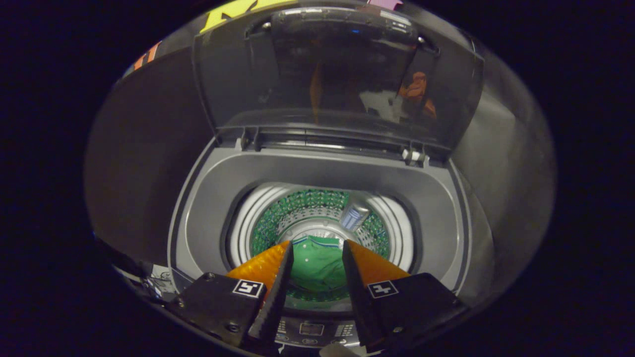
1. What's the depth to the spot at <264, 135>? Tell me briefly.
The depth is 0.208 m.
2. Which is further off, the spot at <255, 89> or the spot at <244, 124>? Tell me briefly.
Farther: the spot at <244, 124>
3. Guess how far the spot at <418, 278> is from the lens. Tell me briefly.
0.060 m, roughly.
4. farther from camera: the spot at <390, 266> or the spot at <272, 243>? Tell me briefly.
The spot at <272, 243> is further away.
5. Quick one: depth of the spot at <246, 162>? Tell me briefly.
It's about 0.197 m away.
